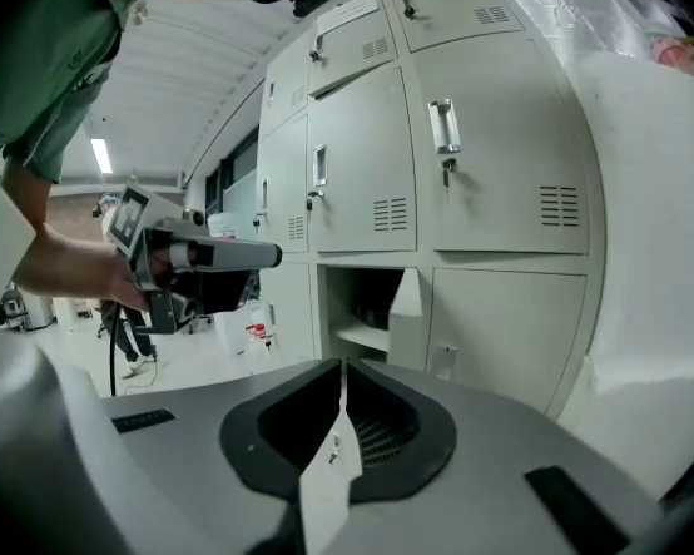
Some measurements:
Say the depth of the point at <266, 152>.
Estimated at 57.4 centimeters.

Where along the depth axis is the point at <485, 360>, counting from the camera?
The depth is 28.6 centimeters.

Of the point at <480, 109> and the point at <332, 262>, which has the smaller depth?
The point at <480, 109> is closer to the camera.

Please tell me the depth of the point at <226, 167> as seen from the camera.
The camera is 253.5 centimeters from the point at <226, 167>.

